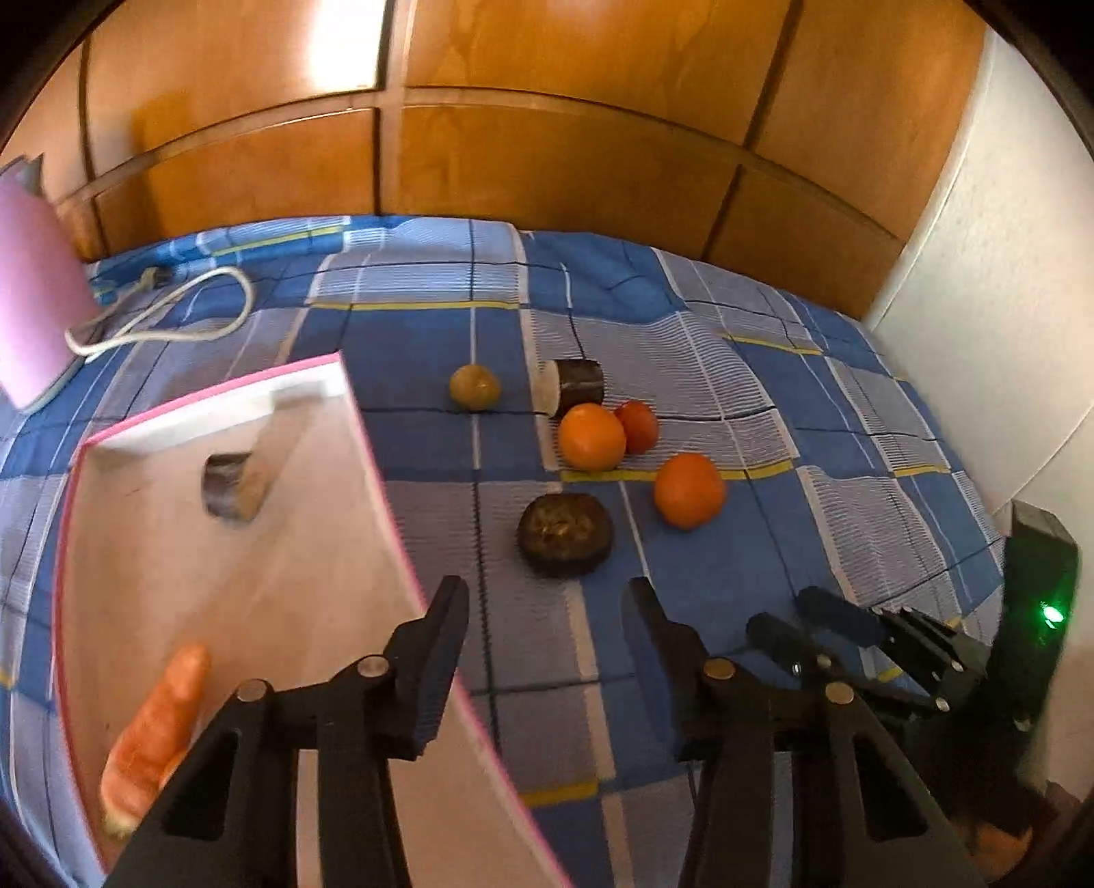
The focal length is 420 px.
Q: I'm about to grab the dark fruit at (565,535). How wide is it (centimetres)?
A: 4.3
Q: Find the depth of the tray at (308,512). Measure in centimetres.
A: 17.8
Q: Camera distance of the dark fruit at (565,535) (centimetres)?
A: 18.0
